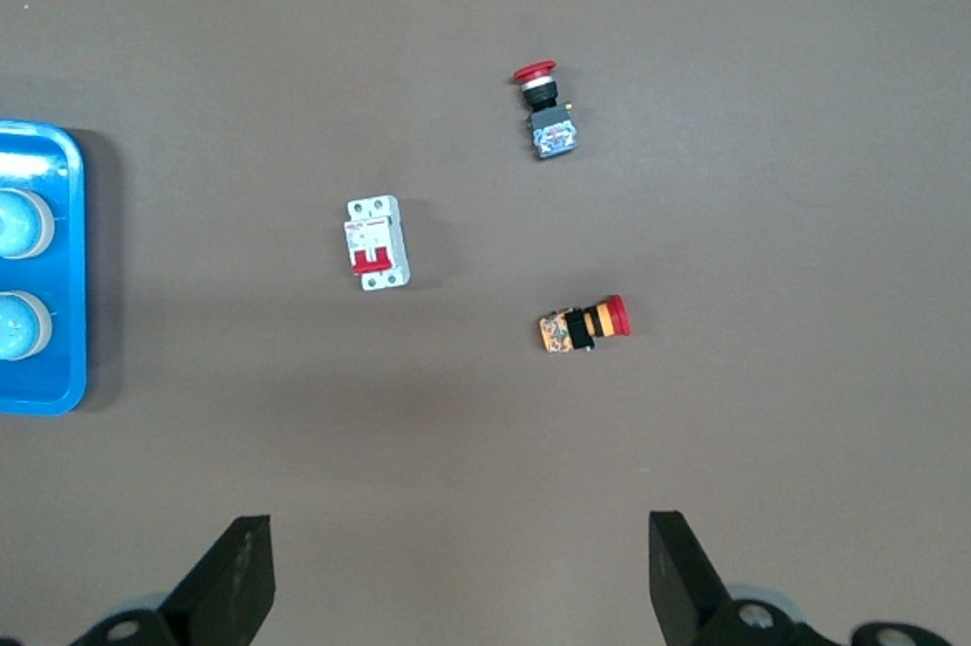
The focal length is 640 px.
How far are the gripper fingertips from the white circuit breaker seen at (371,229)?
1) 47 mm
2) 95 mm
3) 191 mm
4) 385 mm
4)

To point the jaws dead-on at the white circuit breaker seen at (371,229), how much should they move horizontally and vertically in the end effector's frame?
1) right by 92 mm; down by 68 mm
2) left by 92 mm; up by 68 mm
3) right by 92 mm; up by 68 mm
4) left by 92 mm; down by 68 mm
2)

